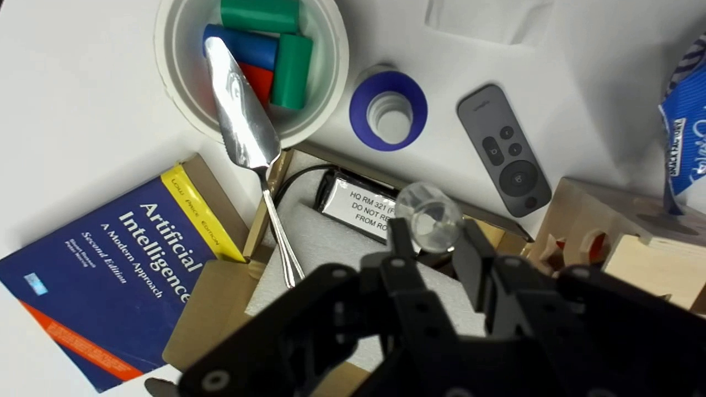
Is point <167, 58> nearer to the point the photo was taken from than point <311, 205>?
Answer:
Yes.
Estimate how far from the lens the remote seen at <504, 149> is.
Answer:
400 millimetres.
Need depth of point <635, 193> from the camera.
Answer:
418 millimetres.
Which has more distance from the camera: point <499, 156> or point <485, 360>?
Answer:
Point <499, 156>.
